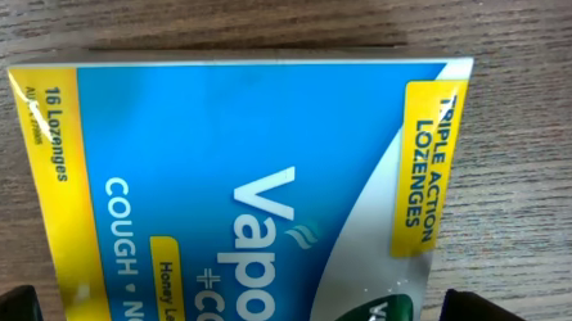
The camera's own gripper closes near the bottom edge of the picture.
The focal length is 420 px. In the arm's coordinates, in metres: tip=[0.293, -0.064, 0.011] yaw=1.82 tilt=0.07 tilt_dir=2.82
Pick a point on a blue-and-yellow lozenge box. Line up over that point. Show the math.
Blue-and-yellow lozenge box: at (244, 248)
Where the gripper would land: (251, 308)
Offset right in the picture ≈ -0.002 m
Offset up in the picture ≈ 0.021 m
Picture right, in the arm's axes = (cos(yaw), sin(yaw)) = (cos(1.82), sin(1.82)) = (-0.247, 0.969)
Picture up, in the arm's axes = (-sin(yaw), cos(yaw)) = (-0.969, -0.247)
Move = offset right · picture right + offset up · picture up = -0.002 · (-0.247, 0.969) + 0.021 · (-0.969, -0.247) = (-0.020, -0.007) m
Target = tip + move = (0.293, -0.064) + (-0.020, -0.007) = (0.273, -0.071) m
Distance to move = √((-0.020)² + (-0.007)²) = 0.021 m
Already lined up (within 0.02 m)? 0.021 ≥ 0.02, so no
